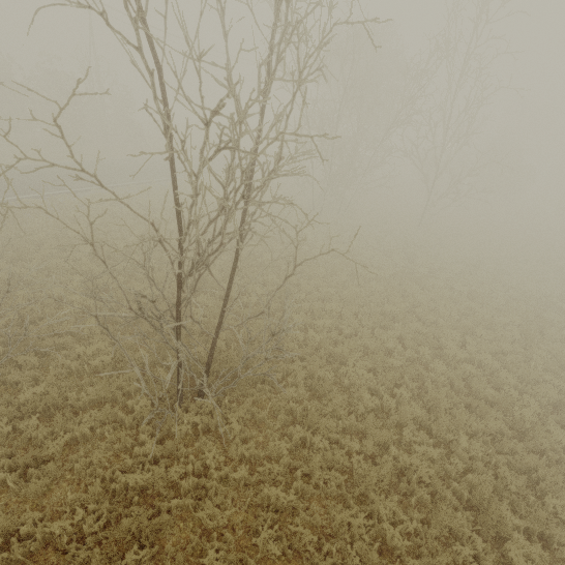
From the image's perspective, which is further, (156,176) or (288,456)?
(156,176)

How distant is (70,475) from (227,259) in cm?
1100

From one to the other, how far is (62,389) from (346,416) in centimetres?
717

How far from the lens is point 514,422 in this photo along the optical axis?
9.64 meters

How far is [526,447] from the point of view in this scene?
29.5 ft

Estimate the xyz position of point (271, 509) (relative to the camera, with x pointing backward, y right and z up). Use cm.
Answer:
(-652, -23, -456)

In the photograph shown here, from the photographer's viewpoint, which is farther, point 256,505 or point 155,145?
point 155,145

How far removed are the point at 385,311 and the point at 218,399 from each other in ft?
26.3

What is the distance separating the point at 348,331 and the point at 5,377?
10226 mm

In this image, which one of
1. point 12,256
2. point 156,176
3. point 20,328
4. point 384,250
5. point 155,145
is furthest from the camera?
point 155,145

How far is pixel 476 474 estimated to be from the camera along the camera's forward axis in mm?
7899

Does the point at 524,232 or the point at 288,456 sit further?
the point at 524,232

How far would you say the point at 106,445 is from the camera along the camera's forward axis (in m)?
7.00

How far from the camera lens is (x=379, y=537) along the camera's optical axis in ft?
21.6

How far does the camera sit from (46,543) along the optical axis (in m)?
5.49

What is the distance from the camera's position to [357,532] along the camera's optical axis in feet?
21.1

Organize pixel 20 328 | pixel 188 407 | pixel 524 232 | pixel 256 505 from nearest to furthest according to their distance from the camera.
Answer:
pixel 256 505
pixel 188 407
pixel 20 328
pixel 524 232

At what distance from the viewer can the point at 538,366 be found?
12065mm

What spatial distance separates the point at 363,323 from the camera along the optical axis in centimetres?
1272

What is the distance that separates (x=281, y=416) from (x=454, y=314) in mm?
9543
